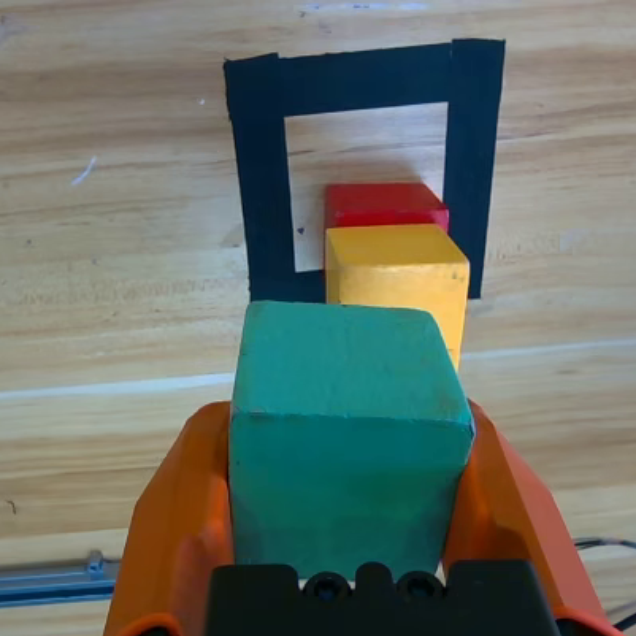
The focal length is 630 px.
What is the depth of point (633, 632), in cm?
40.8
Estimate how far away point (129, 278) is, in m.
0.265
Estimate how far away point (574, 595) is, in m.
0.086
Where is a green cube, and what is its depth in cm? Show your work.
Pixel: (344, 436)
Endpoints: (228, 436), (471, 448)
Span in the image = sqrt((471 - 228)^2 + (448 - 436)^2) = 243 px
Physical span: about 4.1 cm
Distance = focal length * physical span / span in the image = 630 * 4.1 / 243 = 10.6 cm
